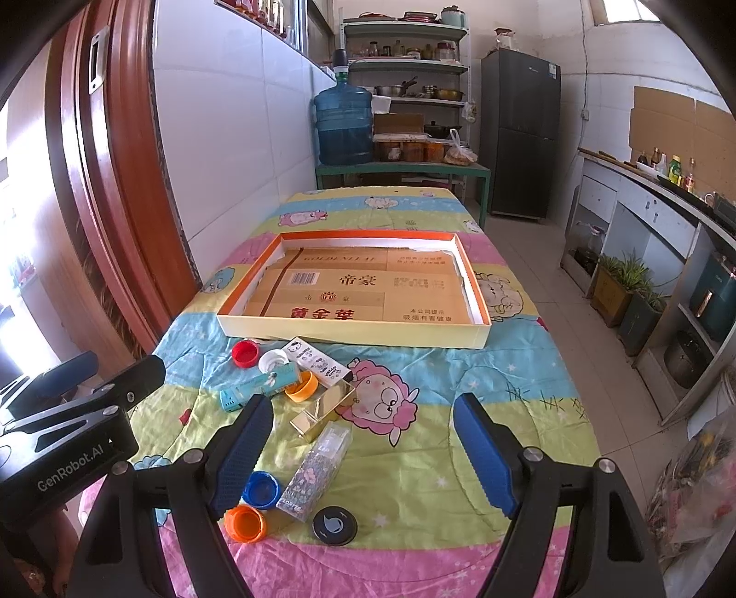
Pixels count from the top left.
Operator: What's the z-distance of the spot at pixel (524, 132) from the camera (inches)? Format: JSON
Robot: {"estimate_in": 60.7}
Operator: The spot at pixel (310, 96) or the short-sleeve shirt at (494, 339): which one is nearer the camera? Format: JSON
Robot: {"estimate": null}
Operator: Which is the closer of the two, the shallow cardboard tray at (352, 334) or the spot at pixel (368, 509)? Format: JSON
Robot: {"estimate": "spot at pixel (368, 509)"}
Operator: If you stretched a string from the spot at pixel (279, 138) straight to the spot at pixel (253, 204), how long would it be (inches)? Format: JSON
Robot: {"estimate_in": 11.6}
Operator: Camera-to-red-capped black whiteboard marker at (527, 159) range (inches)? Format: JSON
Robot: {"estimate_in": null}
